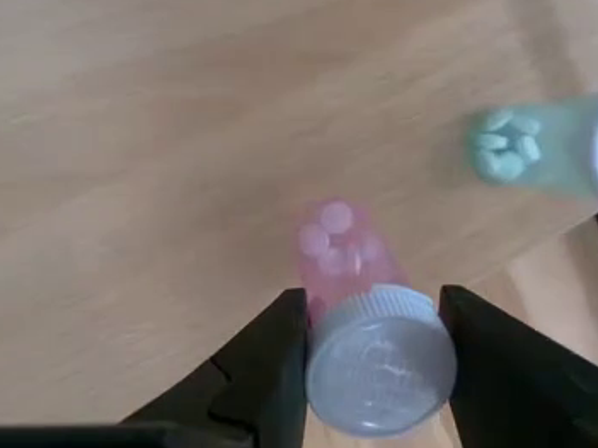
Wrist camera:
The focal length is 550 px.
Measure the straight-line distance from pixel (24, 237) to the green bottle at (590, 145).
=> 0.137 m.
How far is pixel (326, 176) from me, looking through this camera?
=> 0.156 m.
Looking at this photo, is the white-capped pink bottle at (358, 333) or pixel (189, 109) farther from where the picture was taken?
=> Pixel (189, 109).
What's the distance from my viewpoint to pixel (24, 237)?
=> 0.148 m.
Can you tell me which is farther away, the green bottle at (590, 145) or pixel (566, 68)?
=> Pixel (566, 68).
